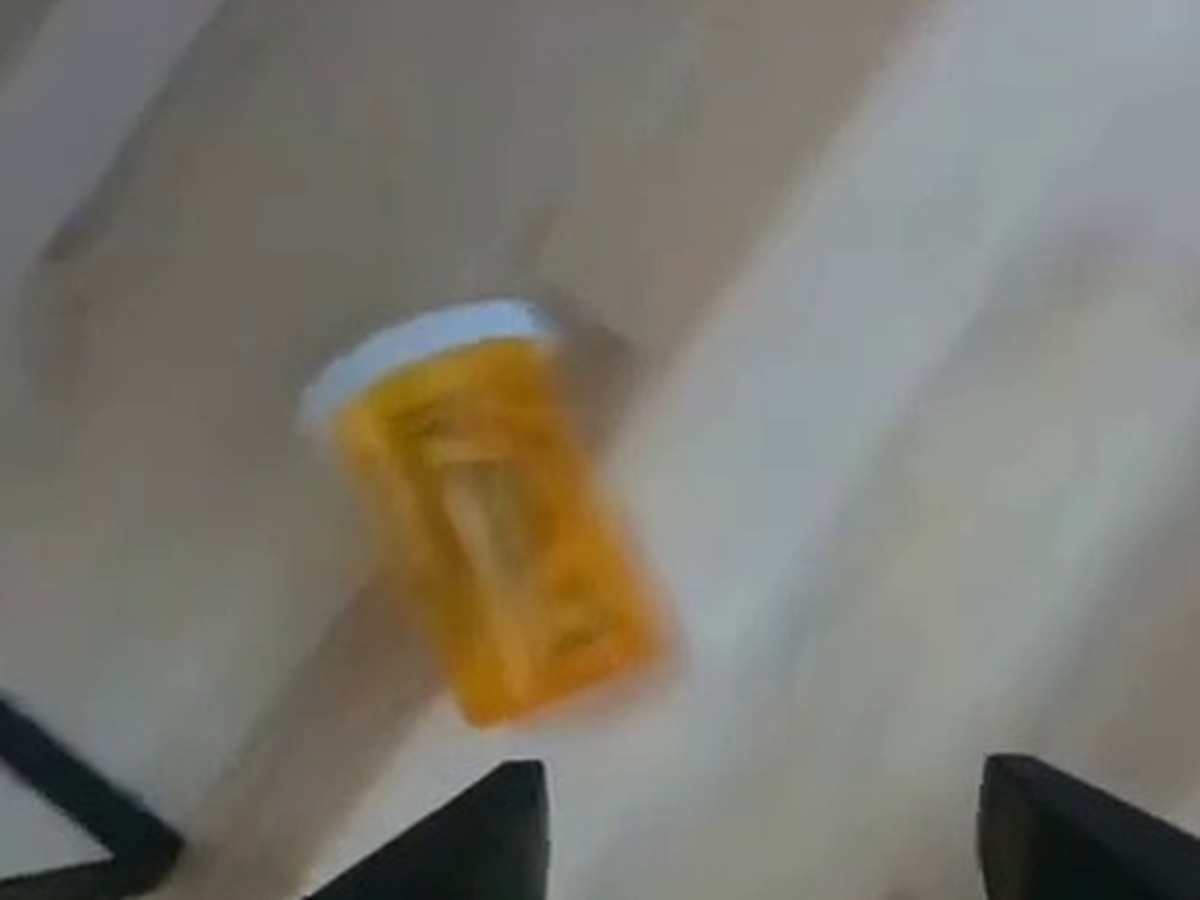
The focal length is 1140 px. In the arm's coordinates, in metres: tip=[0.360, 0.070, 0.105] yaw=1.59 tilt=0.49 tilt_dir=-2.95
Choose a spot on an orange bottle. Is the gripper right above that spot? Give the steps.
Orange bottle: at (498, 516)
Going straight down, the gripper lands at: (767, 790)
Error right in the picture: about -0.051 m
Error up in the picture: about 0.052 m
Picture right, in the arm's axes = (cos(yaw), sin(yaw)) = (cos(1.59), sin(1.59)) = (-0.019, 1.000)
Picture up, in the arm's axes = (-sin(yaw), cos(yaw)) = (-1.000, -0.019)
Move = error right * picture right + error up * picture up = -0.051 * (-0.019, 1.000) + 0.052 * (-1.000, -0.019) = (-0.051, -0.052) m
Goal = tip + move = (0.360, 0.070) + (-0.051, -0.052) = (0.309, 0.018) m
Length of the move = sqrt((-0.051)^2 + (-0.052)^2) = 0.073 m
Lined up (within 0.02 m)? 0.073 >= 0.02, so no
